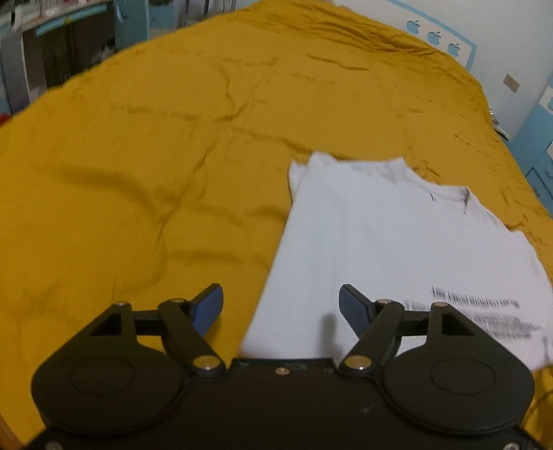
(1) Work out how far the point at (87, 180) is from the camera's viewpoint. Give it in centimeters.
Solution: Close to 21.2 cm.
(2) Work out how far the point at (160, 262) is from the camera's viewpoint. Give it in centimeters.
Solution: Close to 19.0 cm.
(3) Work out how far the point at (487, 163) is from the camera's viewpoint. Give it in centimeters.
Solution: Close to 56.2 cm.
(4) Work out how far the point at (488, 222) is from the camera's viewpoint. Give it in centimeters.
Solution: Close to 36.3 cm.
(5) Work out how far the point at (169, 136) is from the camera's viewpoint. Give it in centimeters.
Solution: Close to 30.5 cm.
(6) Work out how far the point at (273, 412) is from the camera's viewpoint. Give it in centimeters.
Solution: Close to 4.5 cm.
